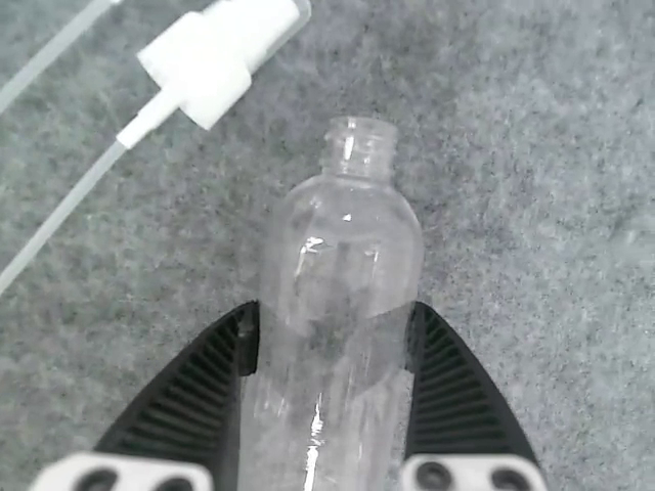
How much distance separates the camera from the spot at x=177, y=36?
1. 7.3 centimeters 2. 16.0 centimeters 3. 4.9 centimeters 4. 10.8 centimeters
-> 4.
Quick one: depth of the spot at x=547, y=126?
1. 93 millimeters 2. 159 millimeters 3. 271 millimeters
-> 2.
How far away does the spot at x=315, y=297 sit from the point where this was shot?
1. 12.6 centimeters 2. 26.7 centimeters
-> 1.
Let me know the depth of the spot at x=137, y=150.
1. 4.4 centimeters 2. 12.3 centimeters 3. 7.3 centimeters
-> 2.
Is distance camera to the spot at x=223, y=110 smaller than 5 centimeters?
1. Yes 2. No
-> 2.
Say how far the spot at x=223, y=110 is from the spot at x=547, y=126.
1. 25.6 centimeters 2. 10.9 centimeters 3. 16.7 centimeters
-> 2.
